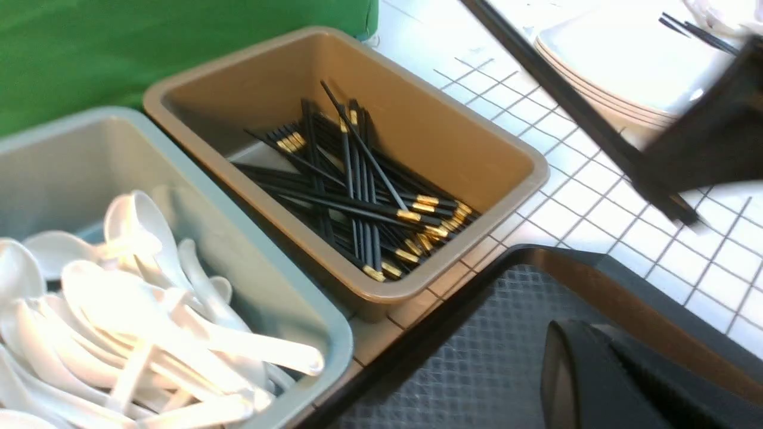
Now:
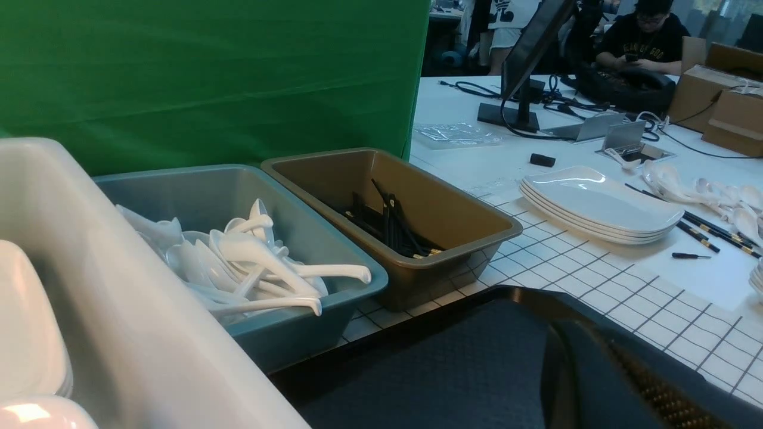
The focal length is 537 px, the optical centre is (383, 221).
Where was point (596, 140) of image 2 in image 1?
out of view
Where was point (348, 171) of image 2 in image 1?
[287, 73]
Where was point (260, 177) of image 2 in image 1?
[141, 133]
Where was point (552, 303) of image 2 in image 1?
[586, 271]
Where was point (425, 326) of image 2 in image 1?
[416, 346]
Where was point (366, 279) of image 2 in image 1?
[316, 368]
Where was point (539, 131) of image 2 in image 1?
out of view
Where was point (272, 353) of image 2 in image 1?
out of view
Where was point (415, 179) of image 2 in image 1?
[387, 81]
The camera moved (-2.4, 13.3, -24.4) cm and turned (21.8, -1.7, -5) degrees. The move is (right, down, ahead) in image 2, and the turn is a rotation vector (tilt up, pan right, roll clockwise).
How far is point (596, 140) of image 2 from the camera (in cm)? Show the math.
In image 1: out of view, so can't triangulate
Estimated depth ≈ 148.6 cm
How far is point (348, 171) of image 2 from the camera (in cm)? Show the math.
In image 1: (287, 73)
Lens distortion: small
With the camera's turn undone = (287, 73) rotated by (-21.8, 1.7, 5) degrees = (310, 274)
Shift in y = 274 − 171 = 103 px
Pixels from centre = 274 − 221 = 53 px
Depth = (focal length × move down − pixels from centre × move ahead) / shift = (537 × 13.3 − 53 × (-24.4)) / 103 = (7142.1 − (-1293.2)) / 103 = 8435.3 / 103 = 81.9 cm
